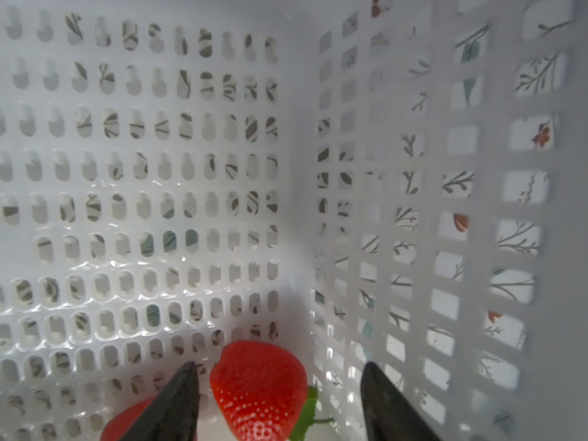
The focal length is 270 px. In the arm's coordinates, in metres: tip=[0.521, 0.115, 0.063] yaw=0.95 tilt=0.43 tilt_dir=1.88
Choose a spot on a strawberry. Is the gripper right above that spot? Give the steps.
Strawberry: pixel (259, 395)
Going straight down, the gripper lands at: (263, 322)
Offset right in the picture ≈ -0.007 m
Offset up in the picture ≈ -0.018 m
Picture right, in the arm's axes = (cos(yaw), sin(yaw)) = (cos(0.95), sin(0.95)) = (0.582, 0.813)
Picture up, in the arm's axes = (-sin(yaw), cos(yaw)) = (-0.813, 0.582)
Move = offset right · picture right + offset up · picture up = -0.007 · (0.582, 0.813) + (-0.018) · (-0.813, 0.582) = (0.011, -0.016) m
Goal = tip + move = (0.521, 0.115) + (0.011, -0.016) = (0.532, 0.099) m
Distance to move = √(0.011² + (-0.016)²) = 0.019 m
Lined up (within 0.02 m)? 0.019 < 0.02, so yes
